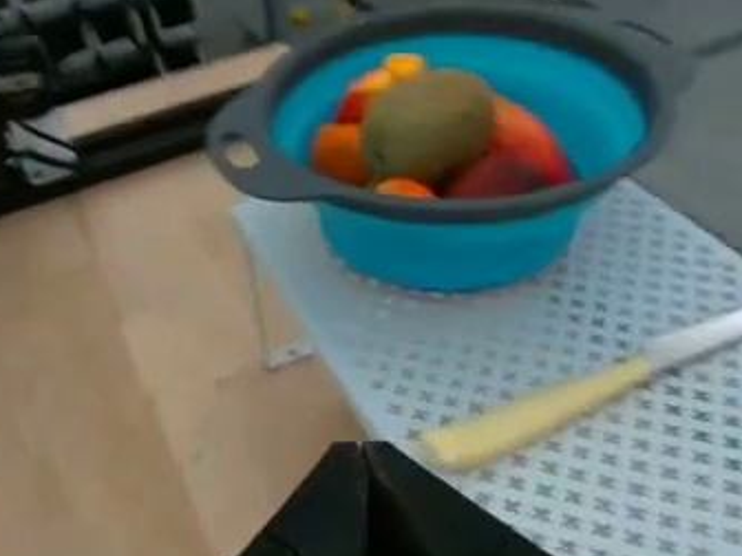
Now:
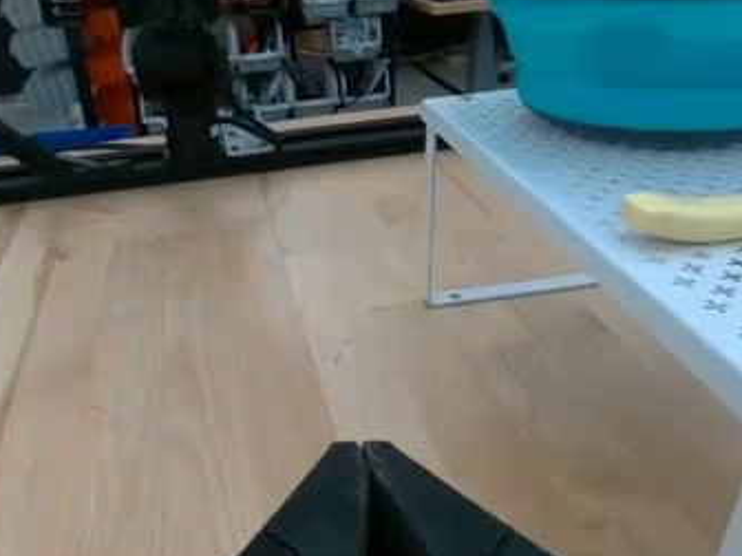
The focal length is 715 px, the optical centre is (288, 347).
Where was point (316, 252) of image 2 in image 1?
[151, 310]
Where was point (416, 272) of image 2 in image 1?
[250, 323]
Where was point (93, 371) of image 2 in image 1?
out of view
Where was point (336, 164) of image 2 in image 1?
[147, 169]
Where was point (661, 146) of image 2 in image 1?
[449, 291]
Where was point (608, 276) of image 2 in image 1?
hidden
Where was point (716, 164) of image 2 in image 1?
[495, 319]
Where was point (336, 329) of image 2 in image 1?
[190, 417]
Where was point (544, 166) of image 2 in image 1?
[353, 340]
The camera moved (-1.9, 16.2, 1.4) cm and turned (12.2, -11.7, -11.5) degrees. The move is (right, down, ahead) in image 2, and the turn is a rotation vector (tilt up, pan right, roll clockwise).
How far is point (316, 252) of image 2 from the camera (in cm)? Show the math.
In image 1: (151, 310)
Lens distortion: small
Corrected for the turn = (151, 310) rotated by (-12.2, 11.7, 11.5) degrees = (292, 450)
Disparity in y = 450 − 252 = 198 px
Pixels from centre = 450 − 347 = 103 px
Depth = (focal length × move down − pixels from centre × move ahead) / disparity = (715 × 16.2 − 103 × 1.4) / 198 = (11583 − 144.2) / 198 = 11438.8 / 198 = 57.8 cm
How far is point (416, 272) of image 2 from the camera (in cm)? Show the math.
In image 1: (250, 323)
Lens distortion: small
Corrected for the turn = (250, 323) rotated by (-12.2, 11.7, 11.5) degrees = (387, 484)
Disparity in y = 484 − 272 = 212 px
Pixels from centre = 484 − 347 = 137 px
Depth = (focal length × move down − pixels from centre × move ahead) / disparity = (715 × 16.2 − 137 × 1.4) / 212 = (11583 − 191.8) / 212 = 11391.2 / 212 = 53.7 cm
